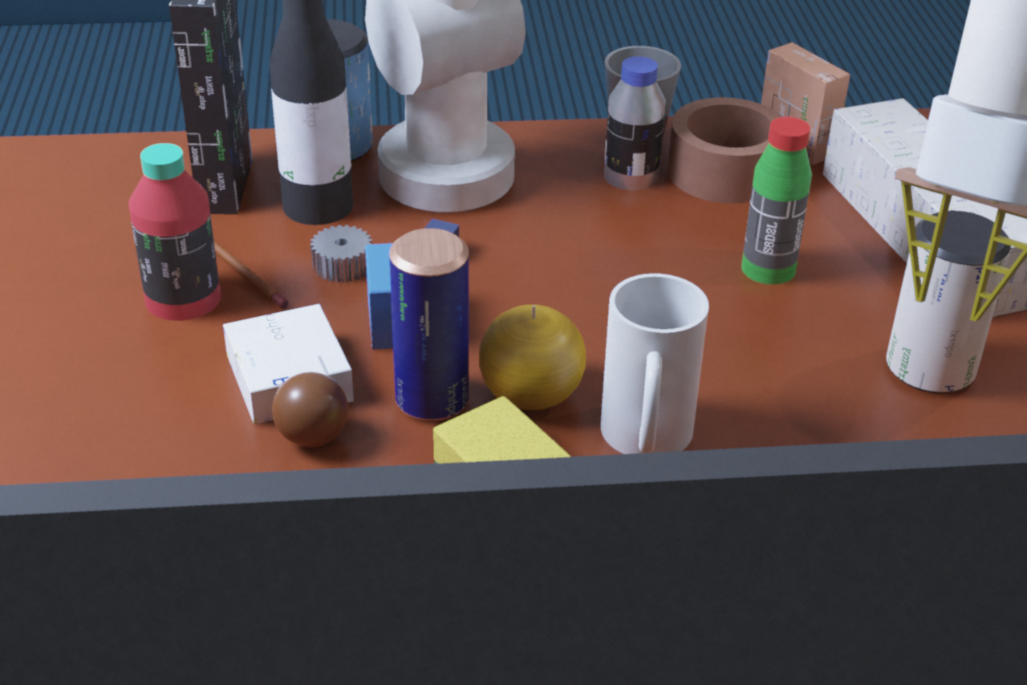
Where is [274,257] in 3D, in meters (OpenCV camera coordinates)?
(-0.195, -0.070, 1.201)

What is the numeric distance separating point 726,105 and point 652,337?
0.434 m

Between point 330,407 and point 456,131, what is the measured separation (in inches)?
13.24

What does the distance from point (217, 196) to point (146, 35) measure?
2391 mm

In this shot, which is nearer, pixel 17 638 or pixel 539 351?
pixel 17 638

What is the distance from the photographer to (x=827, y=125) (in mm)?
1312

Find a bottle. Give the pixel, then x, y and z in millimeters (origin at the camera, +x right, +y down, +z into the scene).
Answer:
(173, 237), at (-251, -77, 1085)

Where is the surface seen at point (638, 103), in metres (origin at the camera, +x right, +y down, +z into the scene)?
(0.105, -0.202, 1.243)

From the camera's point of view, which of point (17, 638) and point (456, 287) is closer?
point (17, 638)

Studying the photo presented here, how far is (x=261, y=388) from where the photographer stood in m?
1.021

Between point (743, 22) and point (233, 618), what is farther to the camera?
point (743, 22)

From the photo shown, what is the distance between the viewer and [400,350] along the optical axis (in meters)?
1.012

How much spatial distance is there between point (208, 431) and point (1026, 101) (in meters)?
0.581

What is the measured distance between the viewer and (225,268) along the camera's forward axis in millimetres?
1187

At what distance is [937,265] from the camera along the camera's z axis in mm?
1013

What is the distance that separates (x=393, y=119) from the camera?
3.175 meters

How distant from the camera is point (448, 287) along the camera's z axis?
972 millimetres

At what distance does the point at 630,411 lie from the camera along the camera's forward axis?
0.996m
